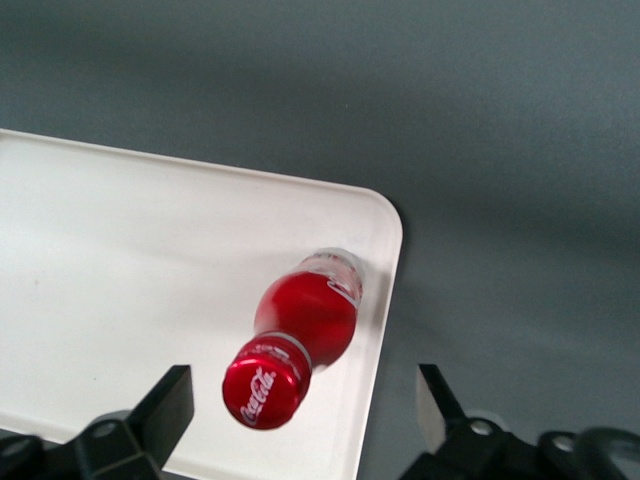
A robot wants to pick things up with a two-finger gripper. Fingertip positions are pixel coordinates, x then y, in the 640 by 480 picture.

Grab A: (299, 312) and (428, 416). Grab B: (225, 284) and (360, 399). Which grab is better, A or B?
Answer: B

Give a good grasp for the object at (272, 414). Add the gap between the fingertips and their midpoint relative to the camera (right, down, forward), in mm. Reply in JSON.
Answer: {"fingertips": [[226, 328], [333, 389]], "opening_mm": 53, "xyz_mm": [-19, 51, 165]}

